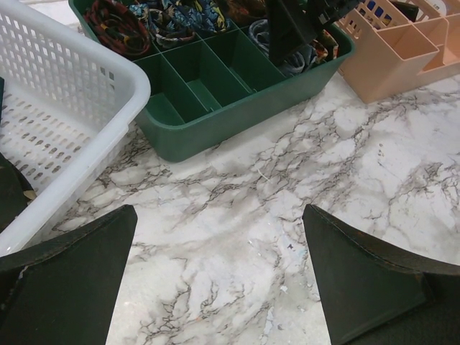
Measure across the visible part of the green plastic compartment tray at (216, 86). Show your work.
Physical size ≈ 12.9 cm
Edge pixels: (221, 35), (263, 120)
Apparent size = √((263 − 221)² + (120 − 35)²) = 95 px
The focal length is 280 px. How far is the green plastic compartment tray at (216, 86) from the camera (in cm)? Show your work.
Distance = focal length × physical size ÷ apparent size = 280 × 12.9 ÷ 95 = 38.0 cm
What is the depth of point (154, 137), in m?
0.306
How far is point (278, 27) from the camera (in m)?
0.315
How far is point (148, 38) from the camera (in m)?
0.334
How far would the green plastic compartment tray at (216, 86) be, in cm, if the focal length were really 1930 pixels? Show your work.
Distance = focal length × physical size ÷ apparent size = 1930 × 12.9 ÷ 95 = 262.1 cm
